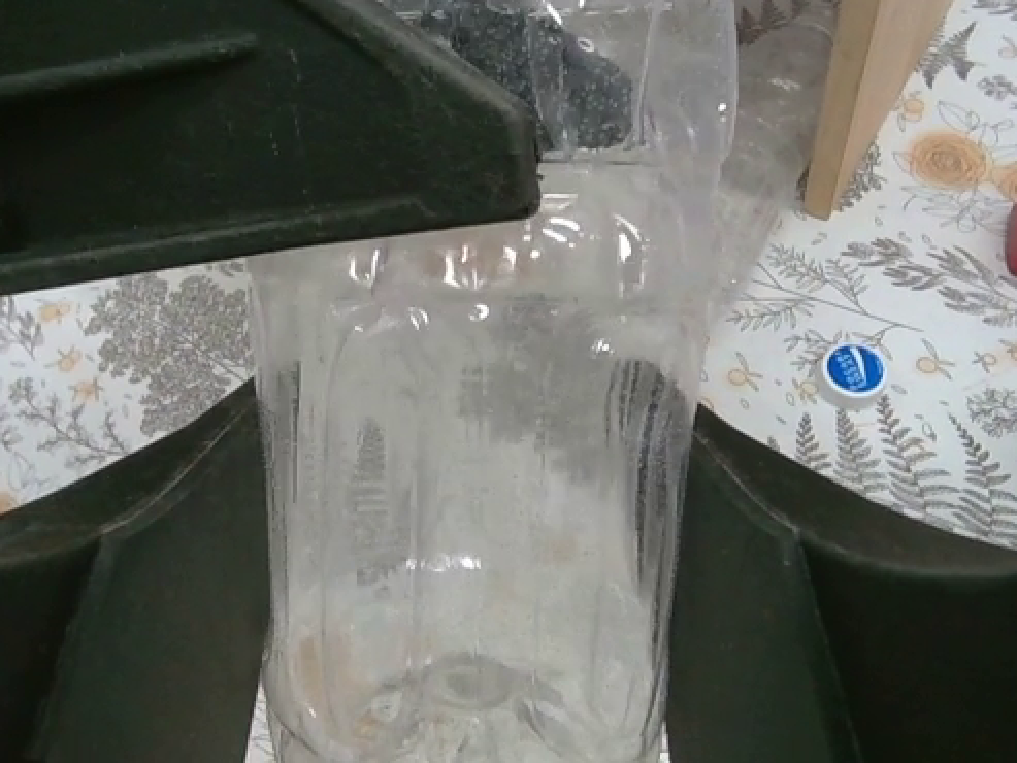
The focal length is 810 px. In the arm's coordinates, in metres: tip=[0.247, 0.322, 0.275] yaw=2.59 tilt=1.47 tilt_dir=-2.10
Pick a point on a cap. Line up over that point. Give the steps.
Cap: pixel (853, 370)
Going straight down, the gripper lands at: (463, 385)
Error right in the image ≈ 0.126 m
Error up in the image ≈ 0.110 m
Image right, in the arm's axes = (cos(yaw), sin(yaw)) = (cos(2.59), sin(2.59)) = (-0.852, 0.524)
Image up, in the arm's axes = (-sin(yaw), cos(yaw)) = (-0.524, -0.852)
Move = error right * image right + error up * image up = 0.126 * (-0.852, 0.524) + 0.110 * (-0.524, -0.852) = (-0.165, -0.028) m
New position = tip + move = (0.247, 0.322) + (-0.165, -0.028) = (0.082, 0.294) m
Distance to move = sqrt((-0.165)^2 + (-0.028)^2) = 0.167 m
Already lined up (within 0.02 m)? 0.167 >= 0.02, so no
